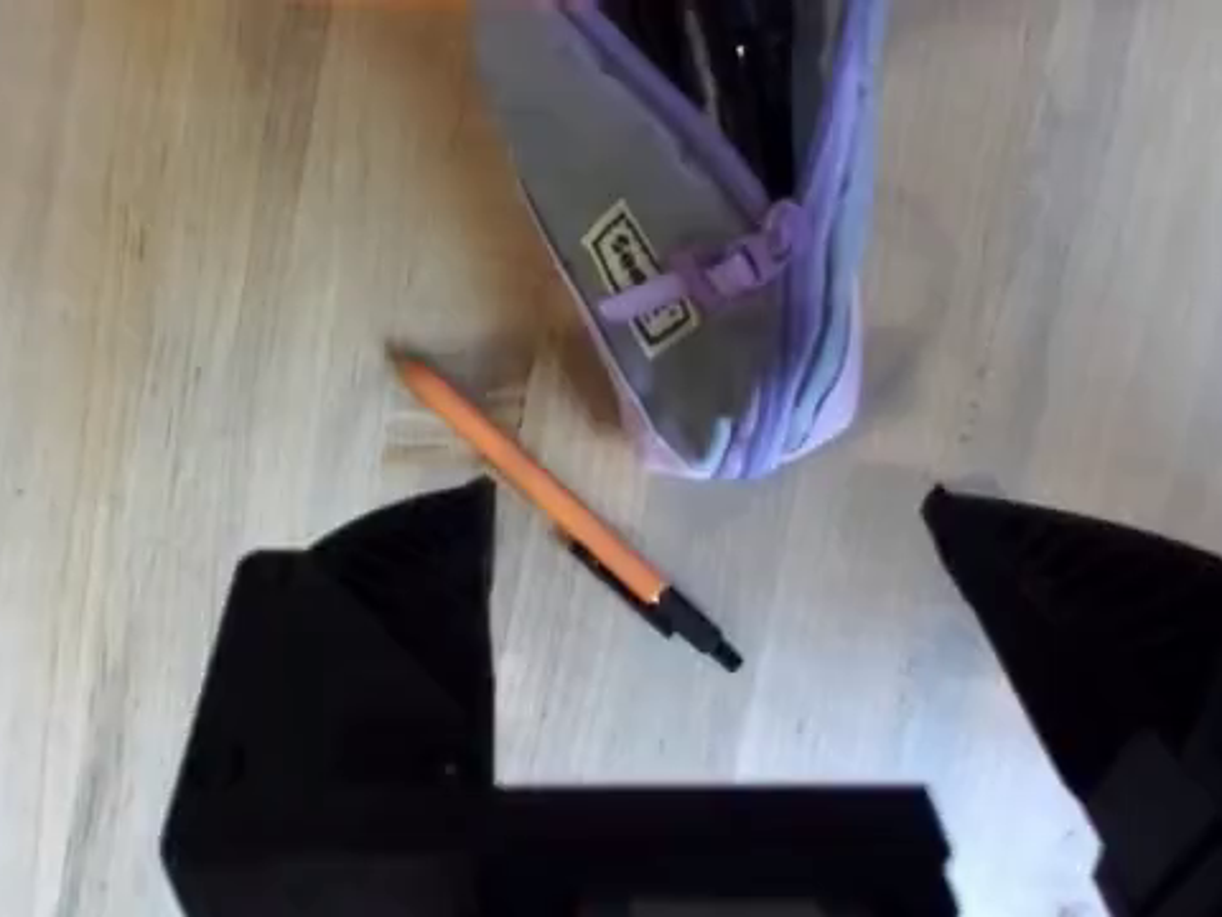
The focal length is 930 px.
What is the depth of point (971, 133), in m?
0.29
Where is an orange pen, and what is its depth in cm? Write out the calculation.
Location: (546, 505)
Endpoints: (391, 358), (732, 668)
Size in the image = sqrt((732 - 391)**2 + (668 - 358)**2) = 461 px
Actual size ~ 15.4 cm
Distance = focal length * actual size / size in the image = 930 * 15.4 / 461 = 31.1 cm
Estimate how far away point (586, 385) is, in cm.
31.0
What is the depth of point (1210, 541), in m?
0.28
